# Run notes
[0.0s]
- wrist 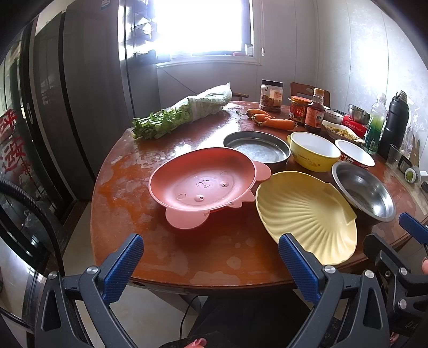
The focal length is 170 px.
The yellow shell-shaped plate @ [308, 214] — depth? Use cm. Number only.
19.5
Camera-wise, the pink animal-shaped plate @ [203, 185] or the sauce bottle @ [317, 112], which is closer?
pink animal-shaped plate
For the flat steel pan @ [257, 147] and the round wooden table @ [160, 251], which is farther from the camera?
flat steel pan
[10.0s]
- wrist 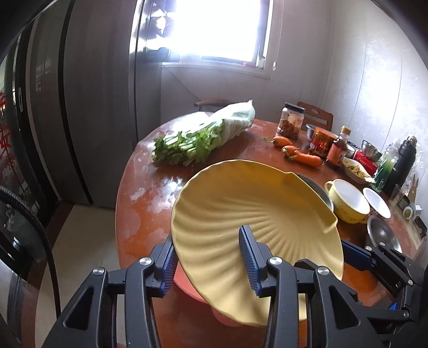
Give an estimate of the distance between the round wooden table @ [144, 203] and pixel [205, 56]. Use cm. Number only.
140.8
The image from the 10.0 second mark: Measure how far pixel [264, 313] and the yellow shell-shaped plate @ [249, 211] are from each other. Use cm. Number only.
9.1
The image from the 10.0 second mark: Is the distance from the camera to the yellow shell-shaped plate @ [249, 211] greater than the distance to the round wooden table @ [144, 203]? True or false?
false
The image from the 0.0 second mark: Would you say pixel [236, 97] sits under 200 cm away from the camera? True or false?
true
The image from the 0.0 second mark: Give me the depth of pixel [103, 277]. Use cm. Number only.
5.9
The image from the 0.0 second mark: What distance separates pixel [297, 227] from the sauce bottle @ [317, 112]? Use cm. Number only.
43.0
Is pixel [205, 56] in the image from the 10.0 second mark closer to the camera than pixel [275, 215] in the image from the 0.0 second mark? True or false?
false
